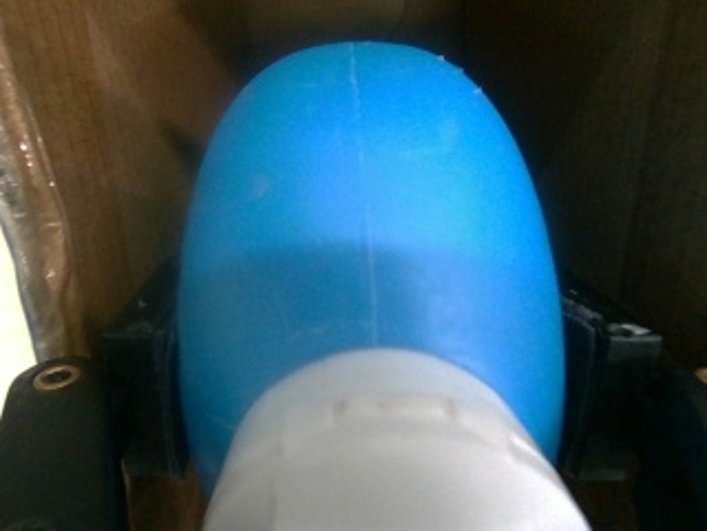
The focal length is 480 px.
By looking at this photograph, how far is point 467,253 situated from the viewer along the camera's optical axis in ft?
0.208

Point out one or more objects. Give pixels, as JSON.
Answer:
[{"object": "white cap", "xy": [389, 454]}]

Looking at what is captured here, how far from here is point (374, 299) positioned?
6.0 cm

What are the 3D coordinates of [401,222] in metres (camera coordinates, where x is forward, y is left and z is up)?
(0.061, -0.006, 0.005)

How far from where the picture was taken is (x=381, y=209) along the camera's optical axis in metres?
0.061

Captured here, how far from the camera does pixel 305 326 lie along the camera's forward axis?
0.200ft

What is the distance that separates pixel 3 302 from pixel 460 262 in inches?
11.16

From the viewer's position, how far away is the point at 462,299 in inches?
2.47

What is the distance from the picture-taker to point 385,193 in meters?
0.062

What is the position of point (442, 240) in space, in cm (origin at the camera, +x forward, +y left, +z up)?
(6.2, -1.1, 0.3)

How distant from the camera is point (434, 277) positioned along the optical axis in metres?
0.062

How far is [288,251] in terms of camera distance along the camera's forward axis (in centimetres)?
6.1
